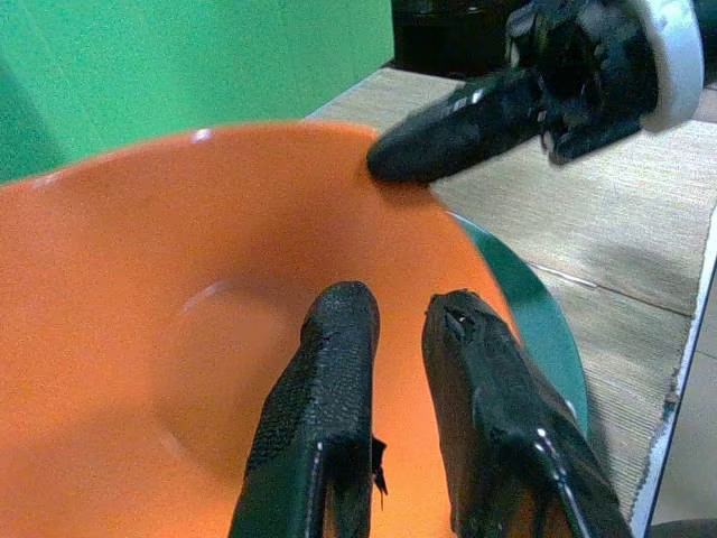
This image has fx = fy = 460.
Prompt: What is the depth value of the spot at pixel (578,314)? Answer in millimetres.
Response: 262 mm

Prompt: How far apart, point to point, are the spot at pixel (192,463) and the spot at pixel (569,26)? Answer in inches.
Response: 8.9 in

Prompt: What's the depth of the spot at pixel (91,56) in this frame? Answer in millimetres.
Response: 287 mm

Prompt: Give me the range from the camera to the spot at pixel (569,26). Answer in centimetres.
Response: 15.5 cm

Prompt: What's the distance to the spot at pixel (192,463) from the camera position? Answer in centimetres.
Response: 20.2 cm

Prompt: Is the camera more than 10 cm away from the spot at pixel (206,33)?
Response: yes

